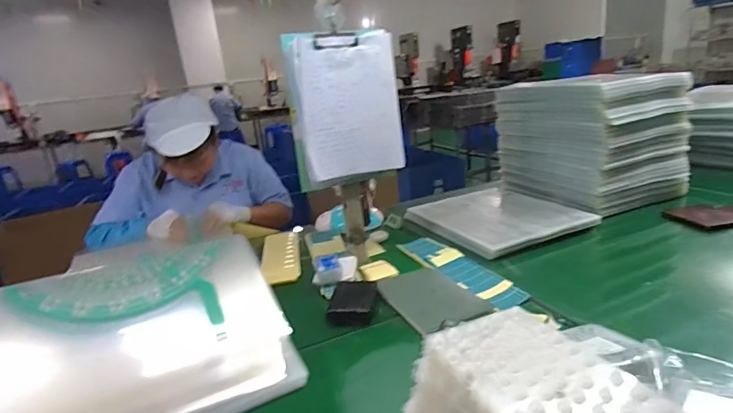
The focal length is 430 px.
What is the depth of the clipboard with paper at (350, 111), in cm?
89.9
